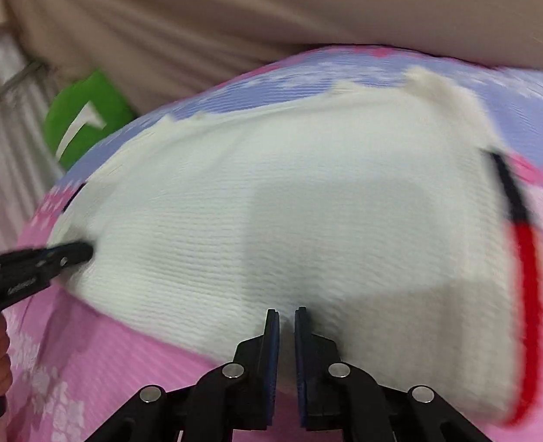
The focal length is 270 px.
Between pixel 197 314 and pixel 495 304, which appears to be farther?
pixel 197 314

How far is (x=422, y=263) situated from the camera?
0.094 metres

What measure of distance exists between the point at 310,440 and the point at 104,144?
0.515 m

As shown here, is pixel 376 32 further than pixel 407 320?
Yes

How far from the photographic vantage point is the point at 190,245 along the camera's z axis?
0.468 feet

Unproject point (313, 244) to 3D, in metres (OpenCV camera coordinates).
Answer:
(0.018, 0.010, 0.116)

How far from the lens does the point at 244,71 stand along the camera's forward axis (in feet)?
1.414

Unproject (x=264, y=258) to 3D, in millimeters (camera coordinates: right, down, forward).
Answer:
(-3, 17, 122)

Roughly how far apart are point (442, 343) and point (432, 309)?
0.57 inches

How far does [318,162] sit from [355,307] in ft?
0.271

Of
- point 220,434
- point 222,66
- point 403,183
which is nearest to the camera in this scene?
point 220,434

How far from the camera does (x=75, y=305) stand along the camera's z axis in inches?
7.51

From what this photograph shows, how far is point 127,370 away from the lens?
13.2cm

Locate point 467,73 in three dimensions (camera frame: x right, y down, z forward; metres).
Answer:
(0.192, -0.160, 0.187)

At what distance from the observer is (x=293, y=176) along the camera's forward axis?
0.477 ft

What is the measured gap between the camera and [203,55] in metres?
0.417

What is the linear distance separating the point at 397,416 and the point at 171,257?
0.135 metres

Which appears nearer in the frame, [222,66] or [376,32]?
[376,32]

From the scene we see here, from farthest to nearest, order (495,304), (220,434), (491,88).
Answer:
(491,88) → (495,304) → (220,434)

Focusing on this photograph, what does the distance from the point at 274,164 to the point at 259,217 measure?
4.1 cm

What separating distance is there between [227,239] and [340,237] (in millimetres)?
57

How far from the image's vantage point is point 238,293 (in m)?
0.121

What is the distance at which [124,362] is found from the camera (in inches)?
5.36
